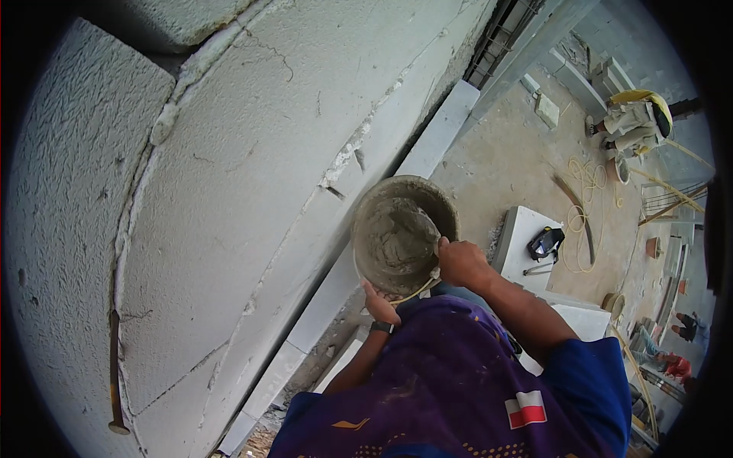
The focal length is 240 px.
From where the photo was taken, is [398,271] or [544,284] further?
[544,284]

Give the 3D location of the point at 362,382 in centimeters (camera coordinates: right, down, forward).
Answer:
(-0.8, 28.0, 37.7)

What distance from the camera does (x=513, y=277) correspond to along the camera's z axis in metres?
1.144

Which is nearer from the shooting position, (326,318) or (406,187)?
(406,187)

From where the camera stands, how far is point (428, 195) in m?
0.583

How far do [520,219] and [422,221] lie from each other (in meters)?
0.920

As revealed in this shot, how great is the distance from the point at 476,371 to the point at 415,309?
32.8cm

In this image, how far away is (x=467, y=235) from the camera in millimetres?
1304

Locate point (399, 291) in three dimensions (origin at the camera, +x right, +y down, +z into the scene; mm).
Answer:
(78, 140, 555)

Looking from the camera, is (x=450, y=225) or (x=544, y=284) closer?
(x=450, y=225)

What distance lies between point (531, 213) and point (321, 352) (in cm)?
159.6

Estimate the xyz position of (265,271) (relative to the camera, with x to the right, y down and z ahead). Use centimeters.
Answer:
(-12.3, 4.6, 26.2)

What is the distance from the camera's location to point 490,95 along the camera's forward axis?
55.6cm

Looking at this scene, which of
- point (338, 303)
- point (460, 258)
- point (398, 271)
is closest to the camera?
point (460, 258)

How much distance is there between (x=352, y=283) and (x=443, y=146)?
0.552m

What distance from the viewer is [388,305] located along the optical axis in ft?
1.714

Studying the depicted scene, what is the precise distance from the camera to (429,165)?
0.739 metres

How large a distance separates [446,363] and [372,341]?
226 mm

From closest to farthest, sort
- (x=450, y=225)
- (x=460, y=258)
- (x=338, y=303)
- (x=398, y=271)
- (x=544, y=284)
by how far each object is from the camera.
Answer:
1. (x=460, y=258)
2. (x=450, y=225)
3. (x=398, y=271)
4. (x=338, y=303)
5. (x=544, y=284)

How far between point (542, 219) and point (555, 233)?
11.7 cm

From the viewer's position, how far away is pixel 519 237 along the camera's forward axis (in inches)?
44.43

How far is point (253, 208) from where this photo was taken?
0.493 feet

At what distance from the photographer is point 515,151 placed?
1294 millimetres
